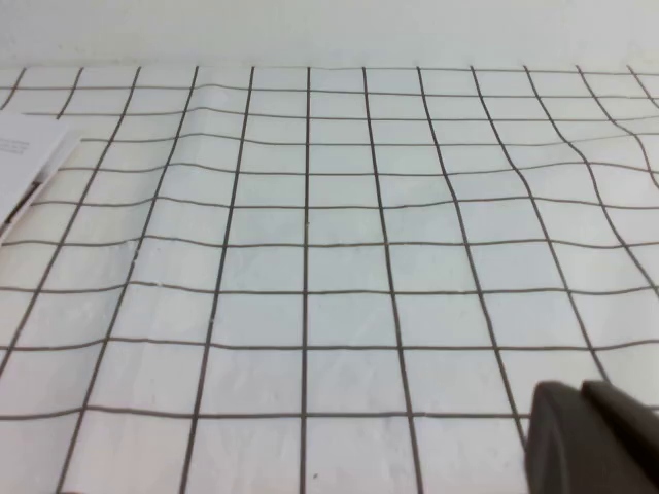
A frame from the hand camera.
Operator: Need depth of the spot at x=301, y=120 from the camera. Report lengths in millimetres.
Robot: 577 mm.
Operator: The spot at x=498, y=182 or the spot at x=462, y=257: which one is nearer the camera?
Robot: The spot at x=462, y=257.
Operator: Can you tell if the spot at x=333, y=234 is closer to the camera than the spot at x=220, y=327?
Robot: No.
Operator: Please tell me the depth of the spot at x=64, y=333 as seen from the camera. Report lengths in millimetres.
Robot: 354 mm.
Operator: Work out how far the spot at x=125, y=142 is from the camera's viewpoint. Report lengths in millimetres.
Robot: 525 mm.
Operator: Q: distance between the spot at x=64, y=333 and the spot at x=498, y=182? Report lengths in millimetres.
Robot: 353 mm.
